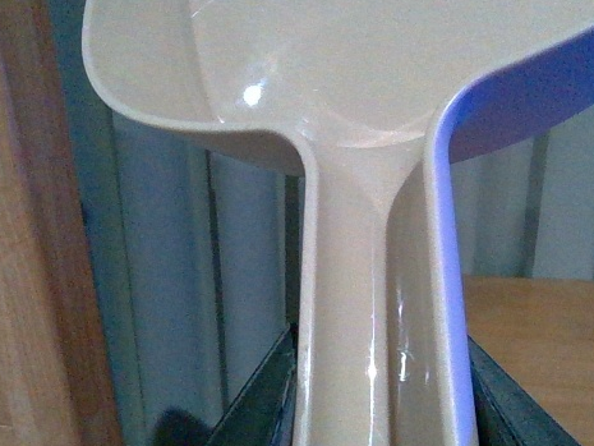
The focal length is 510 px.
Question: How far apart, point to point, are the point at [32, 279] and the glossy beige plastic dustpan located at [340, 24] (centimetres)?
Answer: roughly 32.8 cm

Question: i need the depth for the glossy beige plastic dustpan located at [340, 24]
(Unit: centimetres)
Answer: roughly 20.0 cm

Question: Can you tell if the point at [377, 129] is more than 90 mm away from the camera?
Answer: yep

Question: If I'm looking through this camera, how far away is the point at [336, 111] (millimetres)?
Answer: roughly 189 mm

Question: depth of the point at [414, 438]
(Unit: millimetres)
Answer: roughly 80 mm

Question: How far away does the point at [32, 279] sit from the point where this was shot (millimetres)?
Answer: roughly 407 mm

